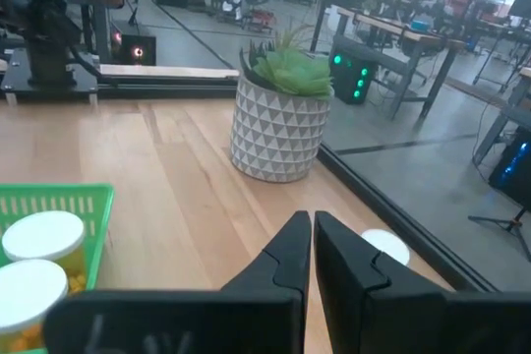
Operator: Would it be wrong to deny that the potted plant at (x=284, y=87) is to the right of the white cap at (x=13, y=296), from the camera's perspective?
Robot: Yes.
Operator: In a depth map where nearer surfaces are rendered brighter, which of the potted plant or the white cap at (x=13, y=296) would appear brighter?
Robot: The white cap.
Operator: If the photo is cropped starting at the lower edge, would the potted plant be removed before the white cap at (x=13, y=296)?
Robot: No.
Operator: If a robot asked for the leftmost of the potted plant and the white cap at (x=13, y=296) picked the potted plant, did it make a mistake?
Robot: Yes.
